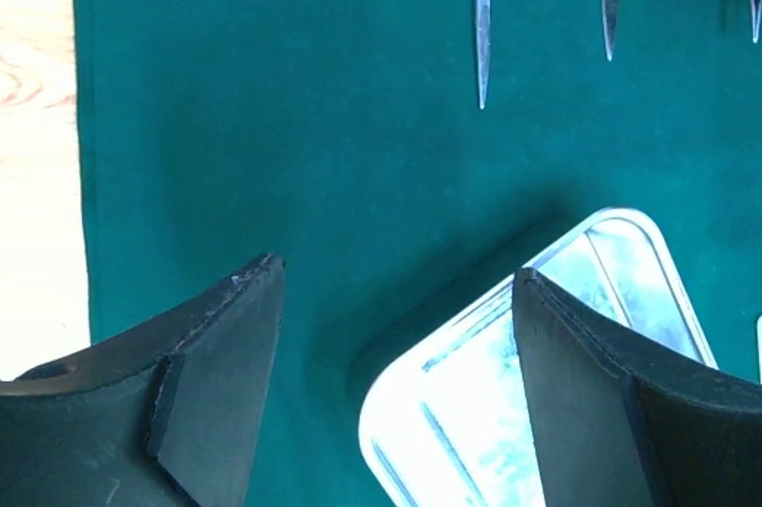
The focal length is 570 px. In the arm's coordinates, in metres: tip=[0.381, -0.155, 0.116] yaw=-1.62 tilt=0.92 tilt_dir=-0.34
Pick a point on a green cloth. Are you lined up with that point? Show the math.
Green cloth: pixel (306, 126)
Going straight down, the gripper lands at: (315, 245)
Gap right in the picture ≈ -0.005 m
Gap up in the picture ≈ 0.050 m
Picture right, in the arm's axes = (cos(yaw), sin(yaw)) = (cos(-1.62), sin(-1.62)) = (-0.049, -0.999)
Picture up, in the arm's axes = (-sin(yaw), cos(yaw)) = (0.999, -0.049)
Move = gap right × picture right + gap up × picture up = -0.005 × (-0.049, -0.999) + 0.050 × (0.999, -0.049) = (0.050, 0.003) m
Goal = tip + move = (0.381, -0.155) + (0.050, 0.003) = (0.431, -0.152) m
Length of the move = √(0.050² + 0.003²) = 0.050 m
Lined up (within 0.02 m)? 0.050 ≥ 0.02, so no
